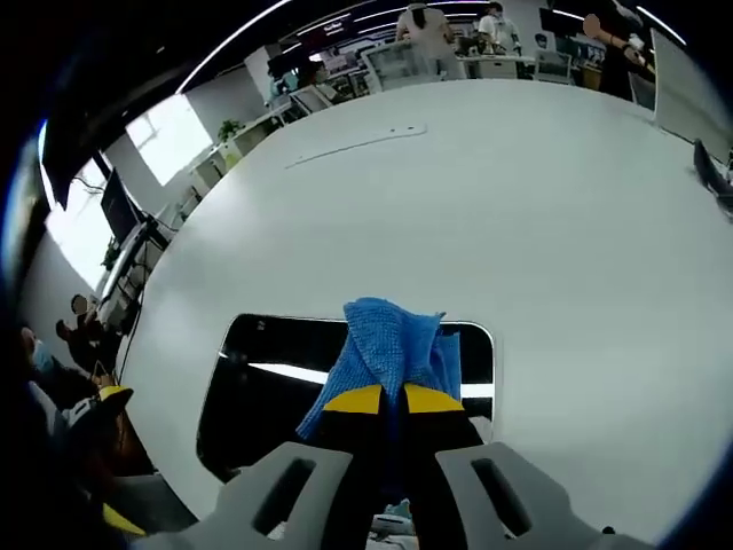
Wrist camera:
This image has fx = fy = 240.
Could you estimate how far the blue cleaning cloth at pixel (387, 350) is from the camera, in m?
0.111 metres.
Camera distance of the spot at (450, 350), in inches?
4.8 inches.
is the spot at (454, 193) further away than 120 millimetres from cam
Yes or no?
Yes.
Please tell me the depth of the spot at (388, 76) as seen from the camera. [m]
1.277 metres.
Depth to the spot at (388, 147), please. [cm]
35.1 centimetres.
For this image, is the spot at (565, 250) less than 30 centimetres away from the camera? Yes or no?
Yes.
